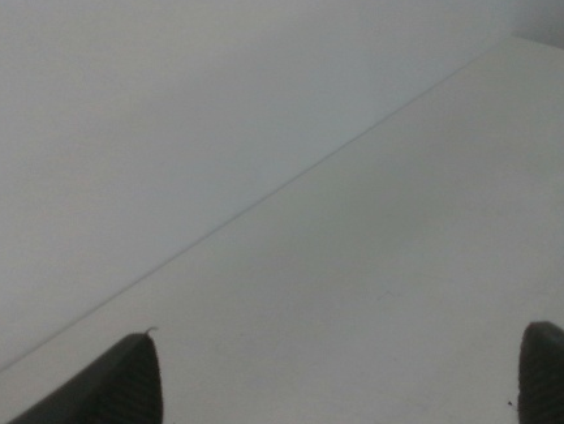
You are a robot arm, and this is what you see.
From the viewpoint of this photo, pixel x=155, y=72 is 22in away.
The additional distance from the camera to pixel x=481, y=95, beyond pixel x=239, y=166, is 4in.
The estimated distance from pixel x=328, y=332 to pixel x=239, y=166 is 9in.
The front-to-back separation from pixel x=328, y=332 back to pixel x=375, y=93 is 8in.
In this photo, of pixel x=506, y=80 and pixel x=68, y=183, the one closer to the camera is pixel x=68, y=183.
